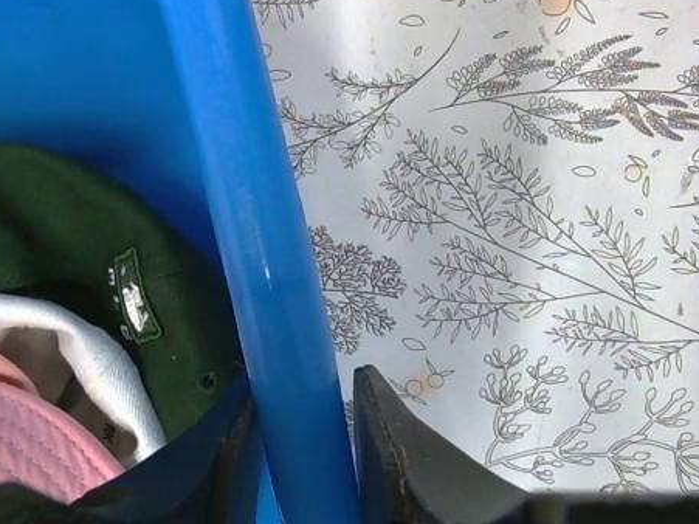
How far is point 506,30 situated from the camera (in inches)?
9.06

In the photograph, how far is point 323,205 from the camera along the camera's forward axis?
245 mm

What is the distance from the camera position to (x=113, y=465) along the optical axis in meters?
0.177

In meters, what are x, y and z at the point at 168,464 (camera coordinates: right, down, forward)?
(-0.027, 0.030, 0.087)

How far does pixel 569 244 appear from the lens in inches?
9.01

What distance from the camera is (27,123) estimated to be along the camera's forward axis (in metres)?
0.186

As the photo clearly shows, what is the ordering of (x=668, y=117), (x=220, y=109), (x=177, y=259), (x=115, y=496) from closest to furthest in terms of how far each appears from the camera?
(x=115, y=496), (x=220, y=109), (x=177, y=259), (x=668, y=117)

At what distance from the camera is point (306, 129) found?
245mm

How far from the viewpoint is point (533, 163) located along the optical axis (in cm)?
23.0

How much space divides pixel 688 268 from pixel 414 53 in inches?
4.98

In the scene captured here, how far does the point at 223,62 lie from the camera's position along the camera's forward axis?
0.382 ft

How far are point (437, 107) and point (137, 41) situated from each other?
0.117 m

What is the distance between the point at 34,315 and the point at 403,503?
151 mm

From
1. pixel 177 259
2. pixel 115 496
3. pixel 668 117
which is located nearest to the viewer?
pixel 115 496

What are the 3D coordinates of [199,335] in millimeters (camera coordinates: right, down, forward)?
(-48, 24, 191)

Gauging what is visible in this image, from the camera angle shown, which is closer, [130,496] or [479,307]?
[130,496]

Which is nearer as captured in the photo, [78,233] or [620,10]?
[78,233]

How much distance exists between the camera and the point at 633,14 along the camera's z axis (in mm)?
222

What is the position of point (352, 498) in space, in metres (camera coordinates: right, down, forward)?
(0.001, 0.048, 0.121)

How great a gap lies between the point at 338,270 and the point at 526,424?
0.309 ft

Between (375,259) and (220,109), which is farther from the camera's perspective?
(375,259)

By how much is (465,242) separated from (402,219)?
2.6 cm

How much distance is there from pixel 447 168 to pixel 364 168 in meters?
0.031
